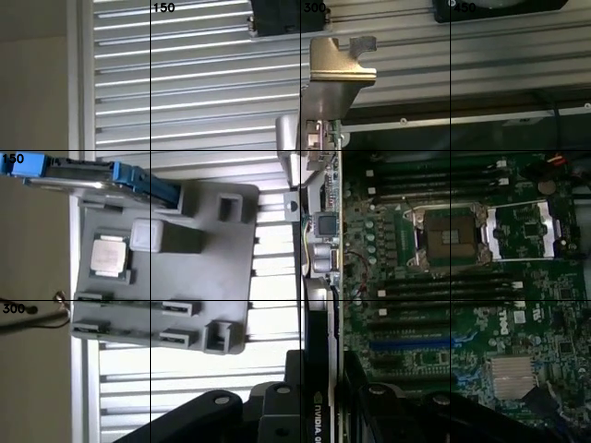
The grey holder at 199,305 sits 0.444 m from the camera.
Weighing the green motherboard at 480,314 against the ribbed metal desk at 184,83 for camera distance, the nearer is the green motherboard.
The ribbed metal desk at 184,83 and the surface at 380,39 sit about 0.261 m from each other.
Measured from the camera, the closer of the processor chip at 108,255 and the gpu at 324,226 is the gpu.
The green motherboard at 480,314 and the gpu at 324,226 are 0.353 m apart.
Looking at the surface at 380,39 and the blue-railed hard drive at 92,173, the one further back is the surface at 380,39.
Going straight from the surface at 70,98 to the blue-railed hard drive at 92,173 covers 0.252 m.
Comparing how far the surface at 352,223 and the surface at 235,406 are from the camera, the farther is the surface at 352,223.
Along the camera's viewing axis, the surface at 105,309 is 0.444 m out.
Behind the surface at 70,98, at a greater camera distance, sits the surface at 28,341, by 0.909 m.
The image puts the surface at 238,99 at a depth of 0.468 m.
